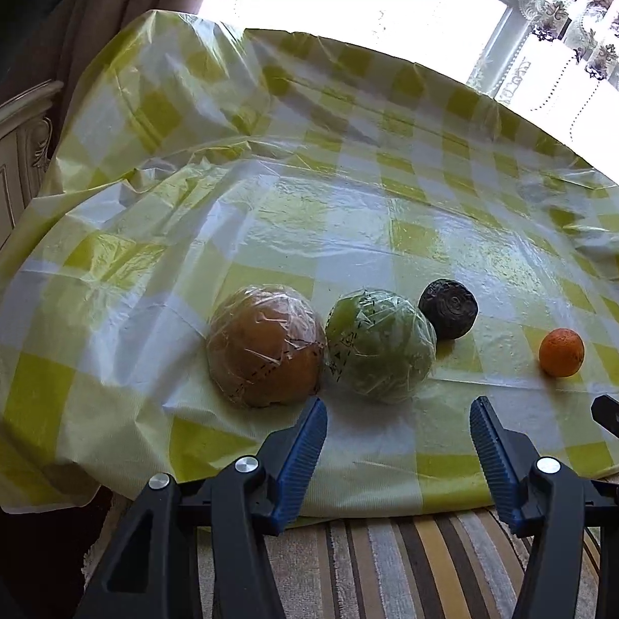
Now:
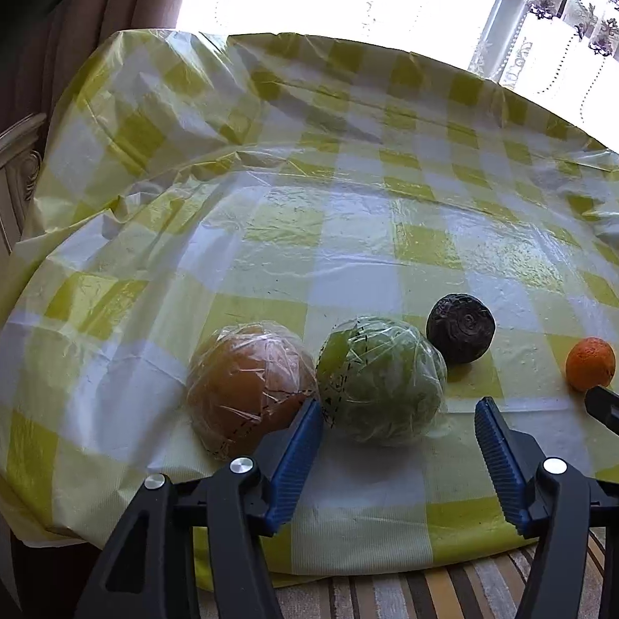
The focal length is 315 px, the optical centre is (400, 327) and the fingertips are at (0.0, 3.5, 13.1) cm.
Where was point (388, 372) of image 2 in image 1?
[391, 331]
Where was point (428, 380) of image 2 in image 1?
[423, 341]
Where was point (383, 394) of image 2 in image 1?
[387, 349]
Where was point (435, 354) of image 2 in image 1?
[428, 324]
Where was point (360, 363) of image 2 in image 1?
[369, 323]
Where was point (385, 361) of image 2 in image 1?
[389, 322]
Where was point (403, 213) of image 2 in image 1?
[398, 211]
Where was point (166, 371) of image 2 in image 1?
[187, 321]
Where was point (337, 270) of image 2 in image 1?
[340, 253]
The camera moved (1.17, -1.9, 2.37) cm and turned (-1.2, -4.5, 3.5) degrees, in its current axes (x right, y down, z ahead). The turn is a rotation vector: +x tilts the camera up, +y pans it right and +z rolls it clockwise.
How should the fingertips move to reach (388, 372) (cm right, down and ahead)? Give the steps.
In image 1: (391, 331)
Lens distortion: small
Without the rotation = (391, 331) rotated by (1.2, 4.5, -3.5) degrees = (416, 324)
Parallax in y = 324 − 372 = -48 px
Pixels from centre = 324 − 327 = -3 px
Depth = (focal length × move down − pixels from centre × move ahead) ÷ parallax = (315 × (-1.9) − (-3) × 2.37) ÷ (-48) = (-598.5 − (-7.11)) ÷ (-48) = -591.39 ÷ (-48) = 12.3 cm
Right of the camera = (x − centre x) × depth ÷ focal length = (388 − 400) × 12.3 ÷ 315 = -0.5 cm
Down from the camera = (y − centre y) × depth ÷ focal length = (372 − 327) × 12.3 ÷ 315 = 1.8 cm
Offset = (right, down, depth) − fingertips = (-0.5, 1.8, 12.3) − (0.0, 3.5, 13.1) = (-0.5, -1.7, -0.8) cm
Between the fingers? no
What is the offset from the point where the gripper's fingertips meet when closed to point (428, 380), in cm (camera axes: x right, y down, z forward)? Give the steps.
In image 1: (423, 341)
Lens distortion: small
Without the rotation = (423, 341) rotated by (1.2, 4.5, -3.5) degrees = (449, 332)
Parallax in y = 332 − 380 = -48 px
Pixels from centre = 332 − 327 = 5 px
Depth = (focal length × move down − pixels from centre × move ahead) ÷ parallax = (315 × (-1.9) − 5 × 2.37) ÷ (-48) = (-598.5 − 11.85) ÷ (-48) = -610.35 ÷ (-48) = 12.7 cm
Right of the camera = (x − centre x) × depth ÷ focal length = (428 − 400) × 12.7 ÷ 315 = 1.1 cm
Down from the camera = (y − centre y) × depth ÷ focal length = (380 − 327) × 12.7 ÷ 315 = 2.1 cm
Offset = (right, down, depth) − fingertips = (1.1, 2.1, 12.7) − (0.0, 3.5, 13.1) = (1.1, -1.4, -0.4) cm
Between the fingers? maybe
